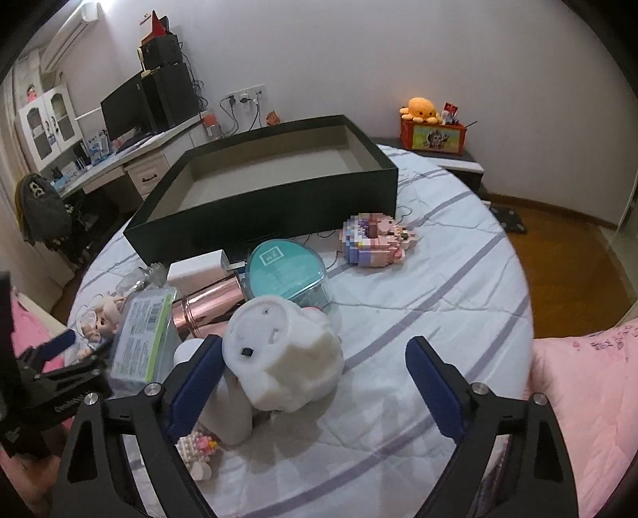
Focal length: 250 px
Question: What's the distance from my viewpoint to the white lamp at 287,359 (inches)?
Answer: 3.7 inches.

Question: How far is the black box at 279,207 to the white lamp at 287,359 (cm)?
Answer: 14.6 centimeters.

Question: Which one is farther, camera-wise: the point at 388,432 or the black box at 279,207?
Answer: The black box at 279,207.

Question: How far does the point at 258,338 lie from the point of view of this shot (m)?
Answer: 0.102 meters.

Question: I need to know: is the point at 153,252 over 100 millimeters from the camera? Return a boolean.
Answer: True

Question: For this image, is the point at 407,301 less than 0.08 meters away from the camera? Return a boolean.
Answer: False

